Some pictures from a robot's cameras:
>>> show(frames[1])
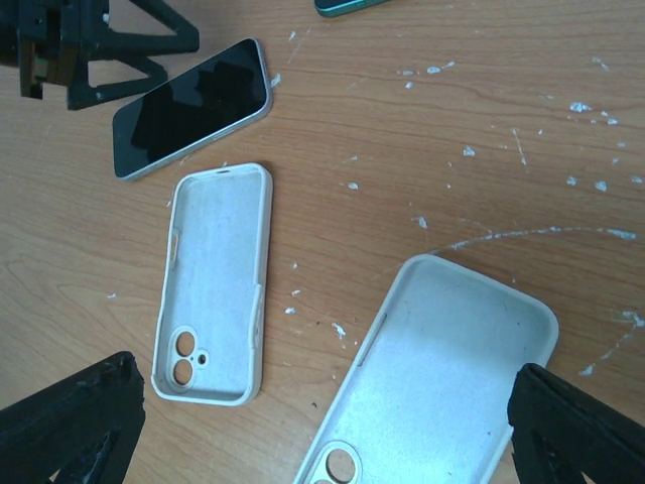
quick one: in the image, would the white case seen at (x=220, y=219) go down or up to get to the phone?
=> up
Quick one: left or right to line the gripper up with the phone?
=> left
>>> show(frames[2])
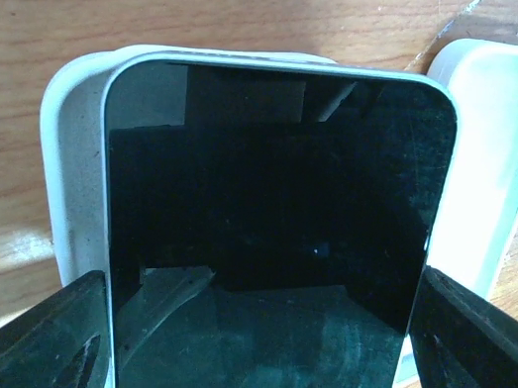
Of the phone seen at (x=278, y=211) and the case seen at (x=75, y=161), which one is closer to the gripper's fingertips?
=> phone
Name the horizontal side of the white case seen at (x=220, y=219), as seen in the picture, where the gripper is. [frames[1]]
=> right
